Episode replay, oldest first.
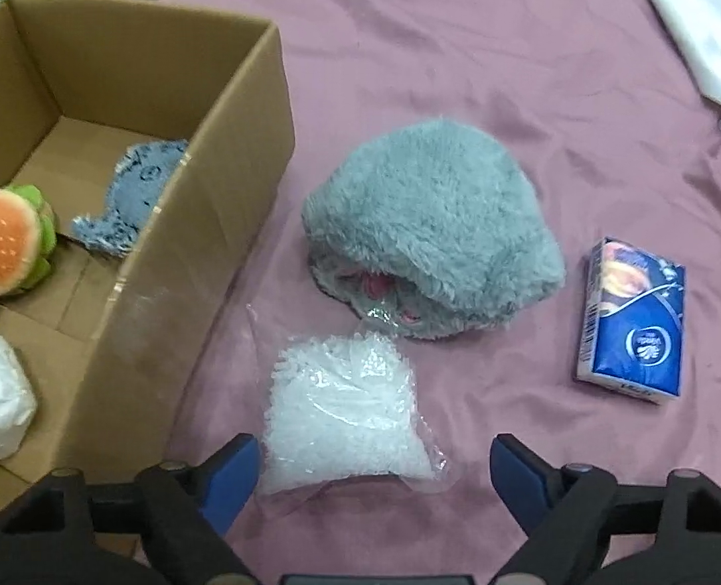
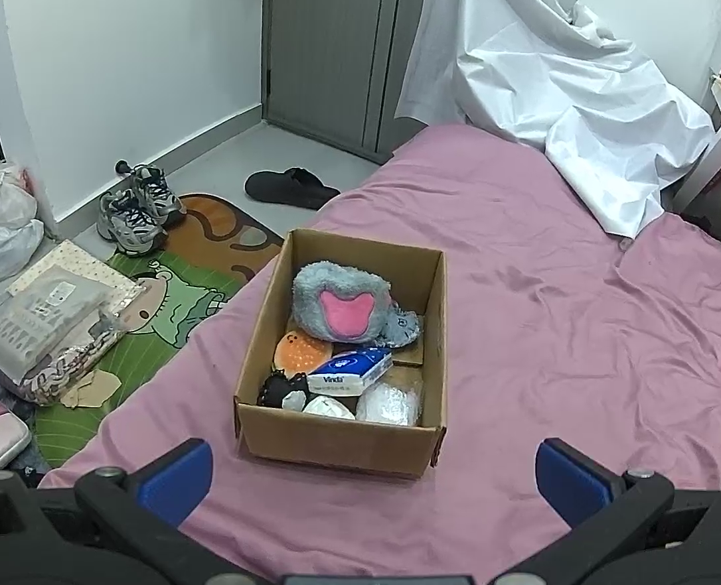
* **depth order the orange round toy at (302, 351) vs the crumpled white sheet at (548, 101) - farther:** crumpled white sheet
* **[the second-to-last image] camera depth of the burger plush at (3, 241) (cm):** 17.6
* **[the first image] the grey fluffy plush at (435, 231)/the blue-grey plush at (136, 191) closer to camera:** grey fluffy plush
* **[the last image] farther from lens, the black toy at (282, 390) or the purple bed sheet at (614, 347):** purple bed sheet
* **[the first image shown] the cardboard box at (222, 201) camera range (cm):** 16.1
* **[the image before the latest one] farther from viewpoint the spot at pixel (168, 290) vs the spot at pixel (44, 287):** spot at pixel (44, 287)
